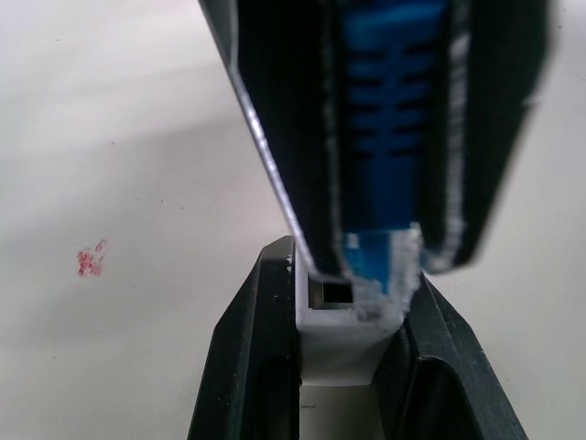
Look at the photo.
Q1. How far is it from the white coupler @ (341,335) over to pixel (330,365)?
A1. 0.5 in.

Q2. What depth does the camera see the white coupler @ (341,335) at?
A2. 2.5 in.

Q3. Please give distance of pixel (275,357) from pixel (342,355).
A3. 0.7 in.

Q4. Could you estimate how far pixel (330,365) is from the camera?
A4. 2.9 in.

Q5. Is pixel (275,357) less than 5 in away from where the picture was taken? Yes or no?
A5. Yes.

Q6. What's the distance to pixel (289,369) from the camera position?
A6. 2.4 in.

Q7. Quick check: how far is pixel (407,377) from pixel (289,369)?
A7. 0.8 in.

